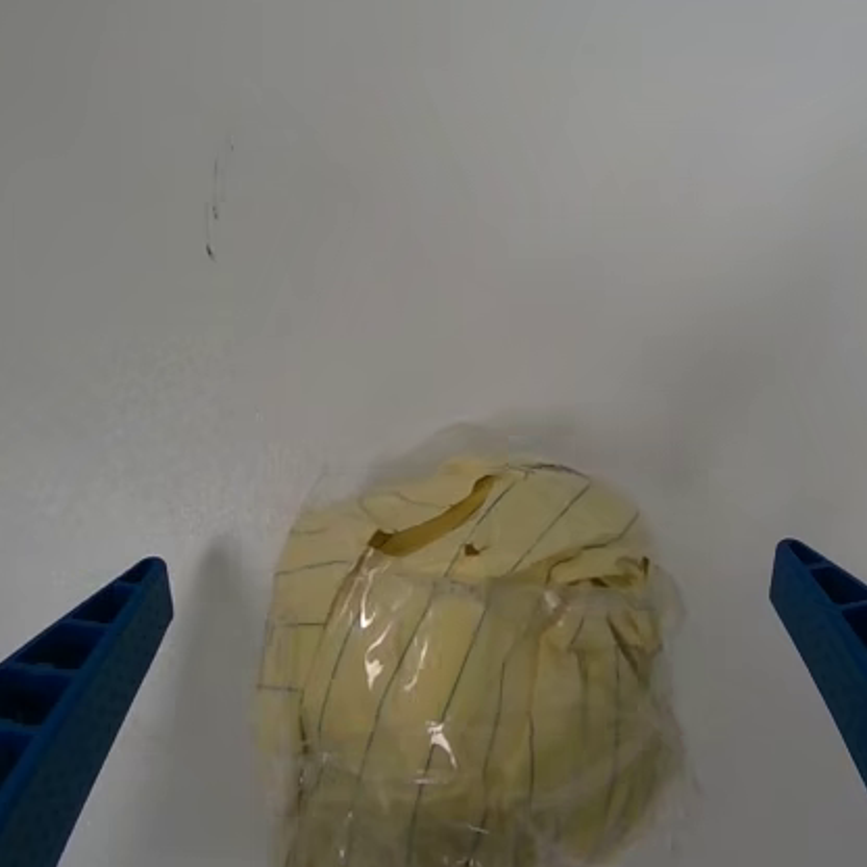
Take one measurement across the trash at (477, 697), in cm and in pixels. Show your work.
Real size ≈ 5.4 cm
Edge pixels: (263, 715), (668, 681)
Apparent size = √((668 − 263)² + (715 − 681)²) = 406 px
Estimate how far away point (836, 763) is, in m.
0.15
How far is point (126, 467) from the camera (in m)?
0.16
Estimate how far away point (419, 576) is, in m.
0.10
